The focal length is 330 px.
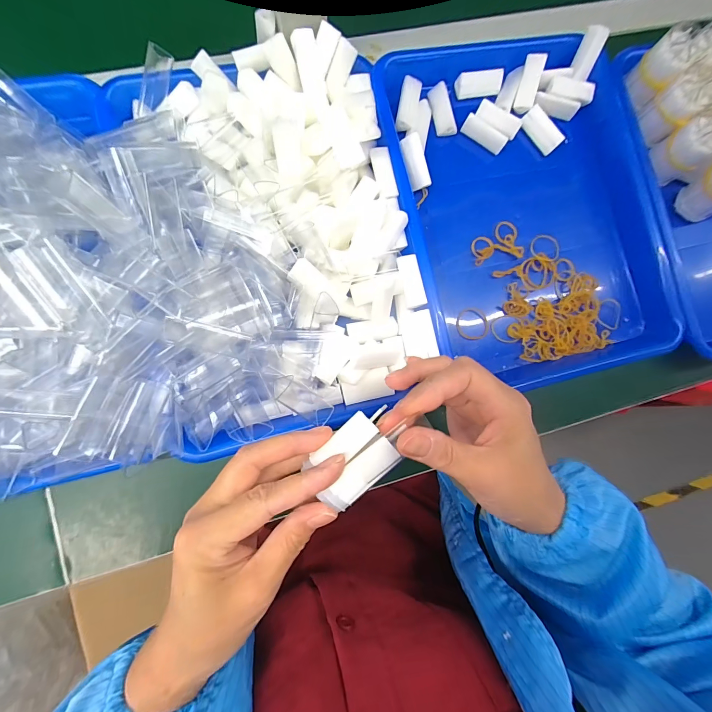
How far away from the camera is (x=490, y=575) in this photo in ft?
0.83

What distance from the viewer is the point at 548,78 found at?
1.113 feet

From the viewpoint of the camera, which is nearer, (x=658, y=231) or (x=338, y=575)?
(x=338, y=575)

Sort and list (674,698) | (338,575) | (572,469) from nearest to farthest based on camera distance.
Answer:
(674,698), (572,469), (338,575)

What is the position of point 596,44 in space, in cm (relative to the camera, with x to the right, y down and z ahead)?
(23.4, -30.3, 32.5)

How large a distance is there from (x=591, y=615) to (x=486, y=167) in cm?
38.8

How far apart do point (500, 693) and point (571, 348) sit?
0.895 ft

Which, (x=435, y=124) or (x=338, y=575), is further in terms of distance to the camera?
(x=435, y=124)

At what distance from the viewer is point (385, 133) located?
0.30m

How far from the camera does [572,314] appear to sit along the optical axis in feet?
1.09

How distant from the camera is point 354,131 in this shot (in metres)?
0.27

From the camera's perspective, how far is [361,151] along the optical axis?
10.80 inches

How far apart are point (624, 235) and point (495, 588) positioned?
0.35 meters

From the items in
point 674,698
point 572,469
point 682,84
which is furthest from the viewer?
point 682,84

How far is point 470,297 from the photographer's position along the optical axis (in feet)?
1.05

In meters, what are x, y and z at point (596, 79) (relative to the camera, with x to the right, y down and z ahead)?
(0.244, -0.281, 0.340)

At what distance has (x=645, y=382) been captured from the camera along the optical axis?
14.22 inches

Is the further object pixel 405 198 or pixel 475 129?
pixel 475 129

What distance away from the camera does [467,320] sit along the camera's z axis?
321 mm

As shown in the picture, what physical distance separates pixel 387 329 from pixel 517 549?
0.647 ft

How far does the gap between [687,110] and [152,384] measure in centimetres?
51.3

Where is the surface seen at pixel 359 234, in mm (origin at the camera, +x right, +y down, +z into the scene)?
(3, -102, 279)

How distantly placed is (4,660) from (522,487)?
2.153 feet
